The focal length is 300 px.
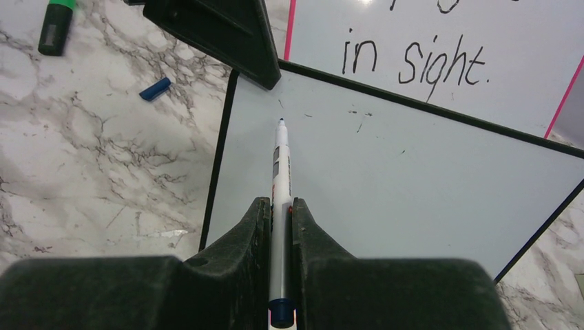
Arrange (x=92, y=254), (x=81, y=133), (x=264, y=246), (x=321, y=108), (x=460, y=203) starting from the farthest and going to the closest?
1. (x=81, y=133)
2. (x=92, y=254)
3. (x=460, y=203)
4. (x=321, y=108)
5. (x=264, y=246)

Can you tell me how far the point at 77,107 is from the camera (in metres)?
0.349

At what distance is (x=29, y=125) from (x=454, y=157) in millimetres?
431

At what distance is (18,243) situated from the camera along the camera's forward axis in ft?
0.920

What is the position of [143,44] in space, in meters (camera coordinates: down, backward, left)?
(-0.170, -0.410, 0.207)

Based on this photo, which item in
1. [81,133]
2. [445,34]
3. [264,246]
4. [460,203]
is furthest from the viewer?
[445,34]

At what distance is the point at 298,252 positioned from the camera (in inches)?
3.22

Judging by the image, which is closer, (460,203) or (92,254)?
(460,203)

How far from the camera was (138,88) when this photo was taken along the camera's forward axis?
0.380 meters

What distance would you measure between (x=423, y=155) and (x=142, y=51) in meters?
0.383

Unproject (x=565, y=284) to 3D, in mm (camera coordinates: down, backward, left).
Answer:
(168, -421, -387)

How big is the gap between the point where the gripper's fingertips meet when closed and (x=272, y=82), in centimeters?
9.2

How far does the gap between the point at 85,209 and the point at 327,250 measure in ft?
1.045

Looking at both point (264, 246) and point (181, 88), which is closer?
point (264, 246)

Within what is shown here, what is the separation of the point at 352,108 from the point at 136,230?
0.253 m

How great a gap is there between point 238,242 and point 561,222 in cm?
58.7

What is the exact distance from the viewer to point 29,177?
0.306 meters

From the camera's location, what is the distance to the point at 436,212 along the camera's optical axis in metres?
0.259

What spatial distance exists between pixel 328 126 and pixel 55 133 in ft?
1.021

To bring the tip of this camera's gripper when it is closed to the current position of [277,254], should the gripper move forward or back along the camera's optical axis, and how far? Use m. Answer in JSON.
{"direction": "back", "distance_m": 0.031}

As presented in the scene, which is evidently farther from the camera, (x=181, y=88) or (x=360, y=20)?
(x=181, y=88)

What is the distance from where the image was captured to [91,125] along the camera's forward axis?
345 mm

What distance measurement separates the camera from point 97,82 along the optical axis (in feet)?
1.210

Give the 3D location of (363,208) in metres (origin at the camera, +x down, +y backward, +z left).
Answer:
(0.036, -0.259, -0.061)

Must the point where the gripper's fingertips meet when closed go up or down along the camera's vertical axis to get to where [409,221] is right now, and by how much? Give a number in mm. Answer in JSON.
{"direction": "down", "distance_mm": 29}

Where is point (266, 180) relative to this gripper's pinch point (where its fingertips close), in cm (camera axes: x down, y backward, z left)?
(-0.8, -9.7, 1.7)

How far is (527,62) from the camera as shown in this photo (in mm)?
401
